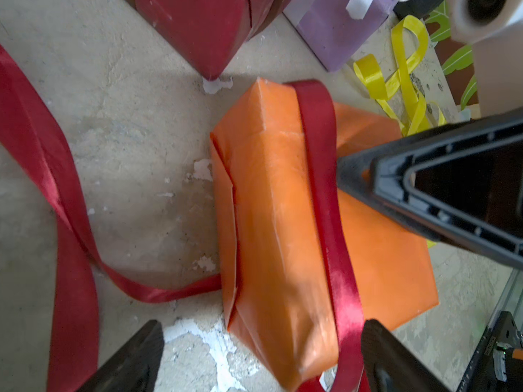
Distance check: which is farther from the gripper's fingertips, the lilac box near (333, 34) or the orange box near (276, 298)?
The lilac box.
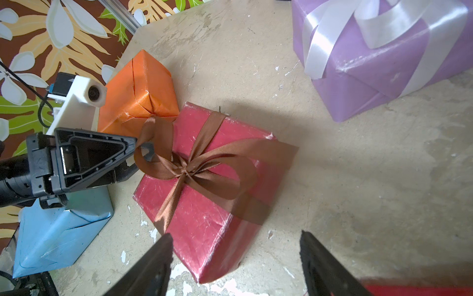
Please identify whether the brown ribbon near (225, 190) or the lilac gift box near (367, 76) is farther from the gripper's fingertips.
The lilac gift box.
